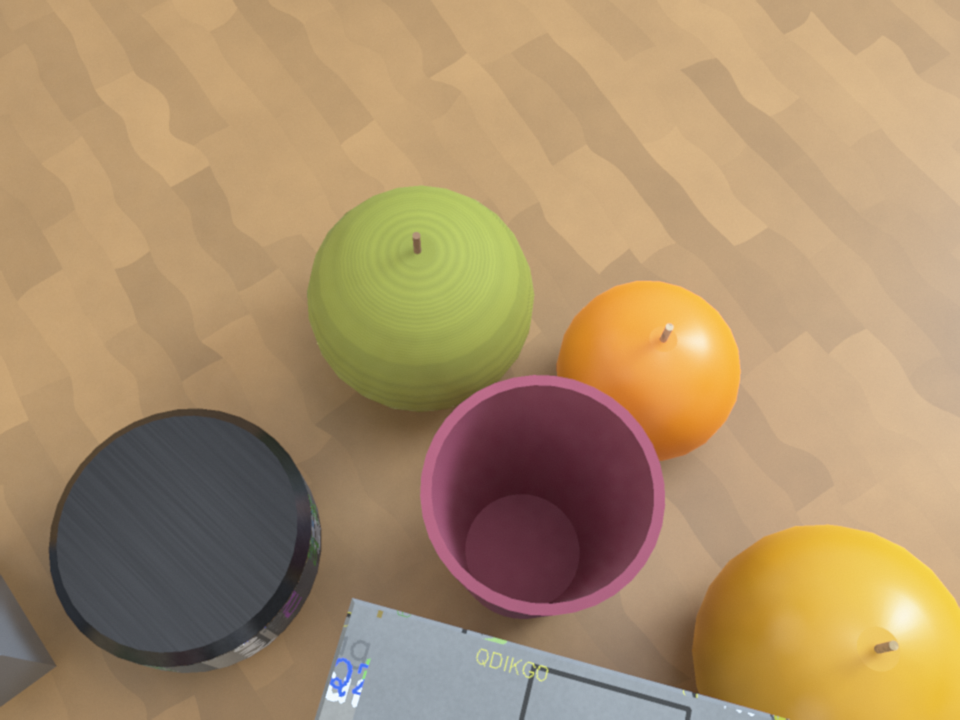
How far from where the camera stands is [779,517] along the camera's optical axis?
0.360 metres

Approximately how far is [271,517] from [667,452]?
133 millimetres

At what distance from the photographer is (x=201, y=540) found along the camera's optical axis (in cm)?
31.7

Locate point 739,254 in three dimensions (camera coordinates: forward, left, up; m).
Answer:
(0.399, -0.105, 0.043)

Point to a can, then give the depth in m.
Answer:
(185,541), 0.317 m

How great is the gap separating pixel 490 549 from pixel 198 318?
0.145 meters

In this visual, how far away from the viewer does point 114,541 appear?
0.316 m

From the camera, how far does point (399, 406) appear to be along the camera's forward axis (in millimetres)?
337

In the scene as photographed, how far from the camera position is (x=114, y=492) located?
322 mm

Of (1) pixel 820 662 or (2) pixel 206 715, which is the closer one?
(1) pixel 820 662

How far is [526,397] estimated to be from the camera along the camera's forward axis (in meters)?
0.284

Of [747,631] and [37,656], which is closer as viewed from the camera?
[747,631]

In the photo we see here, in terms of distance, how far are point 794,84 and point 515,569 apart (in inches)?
9.68

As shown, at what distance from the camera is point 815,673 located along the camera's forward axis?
0.883ft

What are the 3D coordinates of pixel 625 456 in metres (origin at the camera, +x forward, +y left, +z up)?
(0.285, -0.042, -0.028)

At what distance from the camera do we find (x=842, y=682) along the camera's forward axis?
0.267 m

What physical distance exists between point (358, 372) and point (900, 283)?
0.734ft

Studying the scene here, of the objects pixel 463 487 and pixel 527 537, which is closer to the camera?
pixel 463 487
